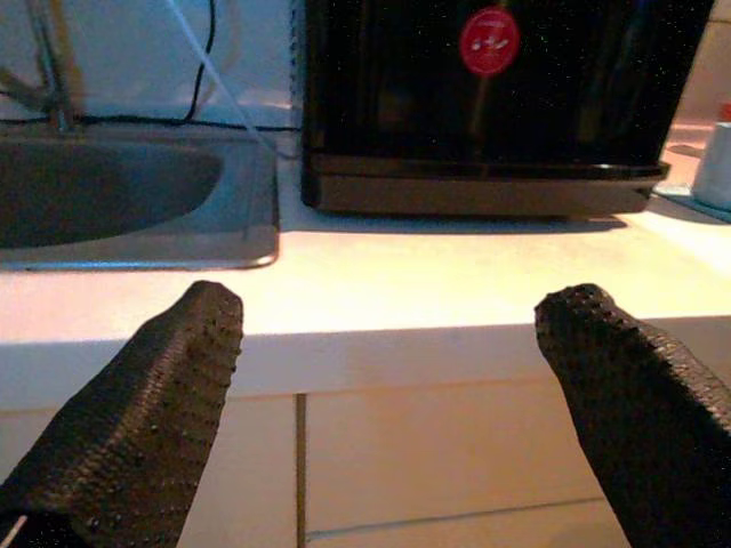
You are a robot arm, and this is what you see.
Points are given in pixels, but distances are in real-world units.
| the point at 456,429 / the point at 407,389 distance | 4.7 cm |
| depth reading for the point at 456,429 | 25.7 cm |
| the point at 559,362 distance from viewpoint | 9.4 cm |
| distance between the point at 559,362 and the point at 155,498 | 7.6 cm |
